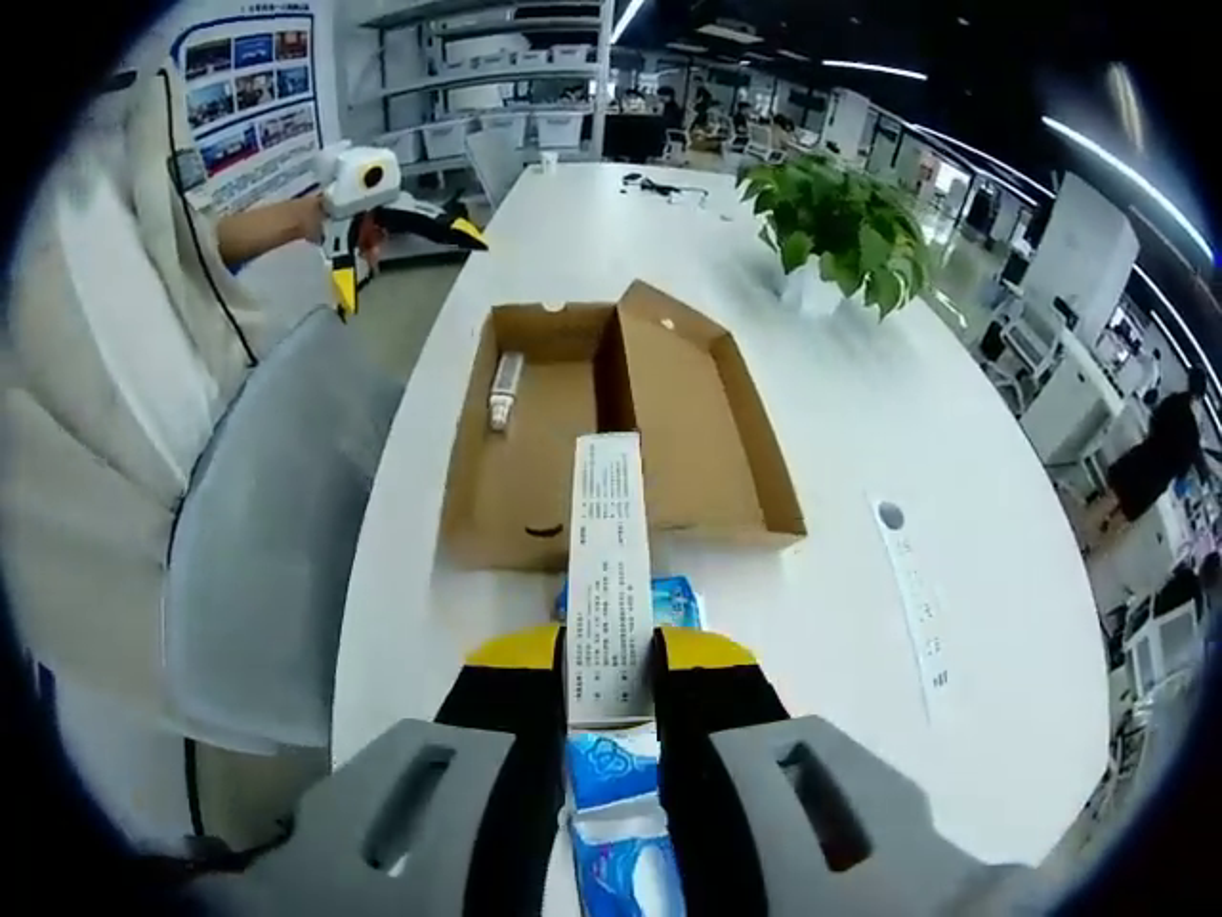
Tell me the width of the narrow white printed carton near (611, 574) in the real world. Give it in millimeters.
27
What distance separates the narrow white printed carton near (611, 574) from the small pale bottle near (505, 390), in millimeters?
348
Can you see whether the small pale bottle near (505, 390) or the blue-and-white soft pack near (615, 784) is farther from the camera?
small pale bottle
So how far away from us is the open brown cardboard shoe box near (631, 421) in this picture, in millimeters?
356
